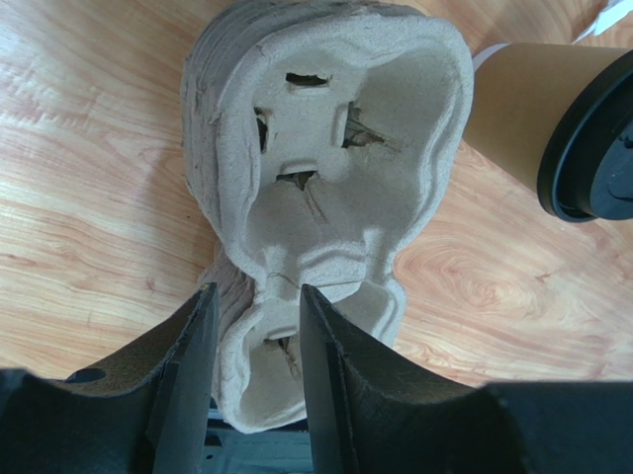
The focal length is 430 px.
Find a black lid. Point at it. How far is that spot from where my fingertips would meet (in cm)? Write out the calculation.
Where the fingertips would meet: pixel (258, 293), depth ≈ 14.9 cm
Black lid: pixel (607, 172), depth ≈ 19.2 cm
Ahead = object depth − fingertip depth = 19.2 − 14.9 = 4.3 cm
Right of the fingertips ≈ 15.8 cm
Down from the fingertips ≈ -5.0 cm
Total distance = √(ahead² + right² + down²) = √(4.3² + 15.8² + (-5.0)²) = 17.1 cm
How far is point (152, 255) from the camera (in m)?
0.253
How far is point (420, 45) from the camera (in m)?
0.145
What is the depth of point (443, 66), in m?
0.156
